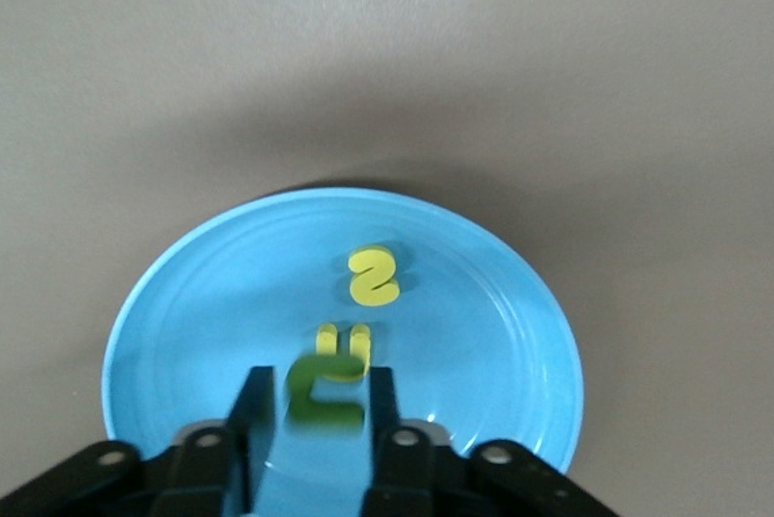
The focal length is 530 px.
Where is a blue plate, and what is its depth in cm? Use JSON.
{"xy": [476, 341], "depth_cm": 22.1}
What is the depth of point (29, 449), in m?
0.250
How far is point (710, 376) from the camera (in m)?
0.237
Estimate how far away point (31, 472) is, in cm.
25.3
